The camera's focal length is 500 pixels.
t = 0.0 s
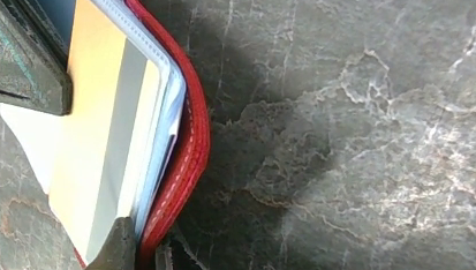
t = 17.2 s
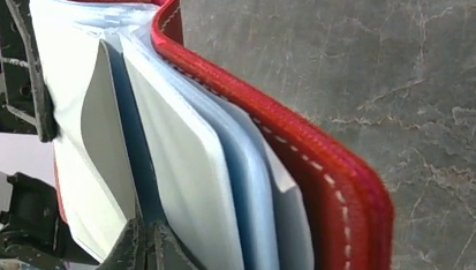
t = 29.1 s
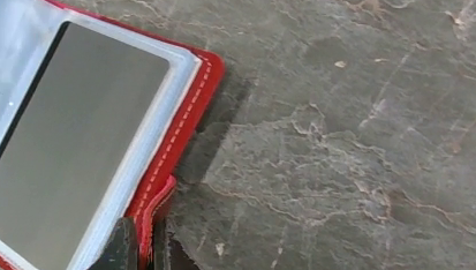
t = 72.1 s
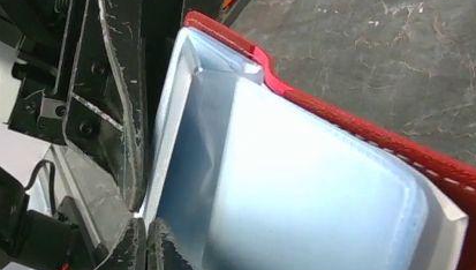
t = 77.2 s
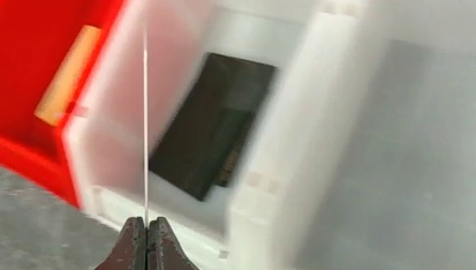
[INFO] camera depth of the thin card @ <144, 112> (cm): 32
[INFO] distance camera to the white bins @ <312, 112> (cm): 24
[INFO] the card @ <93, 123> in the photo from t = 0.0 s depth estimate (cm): 15
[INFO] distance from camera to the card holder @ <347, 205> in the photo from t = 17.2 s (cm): 8
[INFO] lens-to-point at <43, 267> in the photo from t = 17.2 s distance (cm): 52
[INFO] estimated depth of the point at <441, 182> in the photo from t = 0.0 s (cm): 10
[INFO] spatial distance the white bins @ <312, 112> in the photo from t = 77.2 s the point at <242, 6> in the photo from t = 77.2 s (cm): 14
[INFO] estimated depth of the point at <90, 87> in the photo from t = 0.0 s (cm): 16
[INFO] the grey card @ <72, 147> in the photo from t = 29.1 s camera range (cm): 17
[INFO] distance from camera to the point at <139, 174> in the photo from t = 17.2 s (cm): 14
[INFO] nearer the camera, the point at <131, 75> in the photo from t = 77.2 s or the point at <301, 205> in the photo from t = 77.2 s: point at <301, 205> in the photo from t = 77.2 s
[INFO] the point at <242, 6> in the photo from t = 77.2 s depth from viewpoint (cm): 35
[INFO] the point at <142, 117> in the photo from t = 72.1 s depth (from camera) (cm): 19
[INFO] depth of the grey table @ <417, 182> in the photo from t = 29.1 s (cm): 17
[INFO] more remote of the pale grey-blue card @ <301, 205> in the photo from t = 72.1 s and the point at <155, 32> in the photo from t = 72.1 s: point at <155, 32> in the photo from t = 72.1 s
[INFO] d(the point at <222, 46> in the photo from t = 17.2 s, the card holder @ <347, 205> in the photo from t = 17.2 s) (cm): 33
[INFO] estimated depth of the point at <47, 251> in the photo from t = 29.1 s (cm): 17
